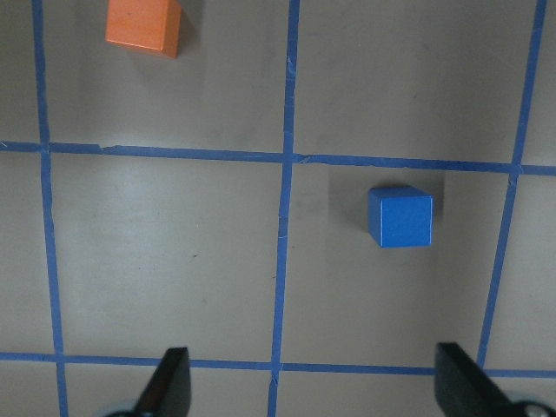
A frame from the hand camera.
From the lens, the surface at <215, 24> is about 38.3 centimetres away.
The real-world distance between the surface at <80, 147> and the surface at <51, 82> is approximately 6.7 centimetres.
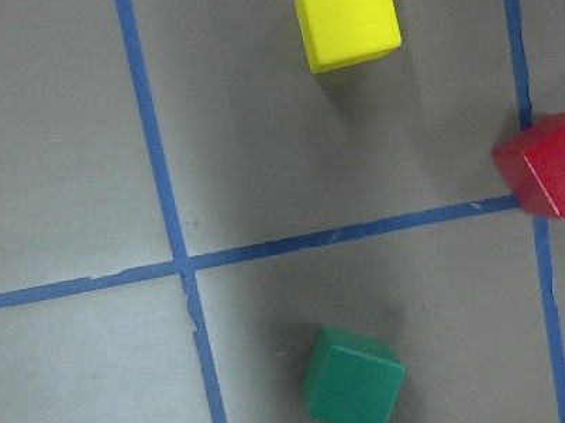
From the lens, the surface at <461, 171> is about 43.9 centimetres away.
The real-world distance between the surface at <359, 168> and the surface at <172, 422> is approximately 21.7 centimetres.
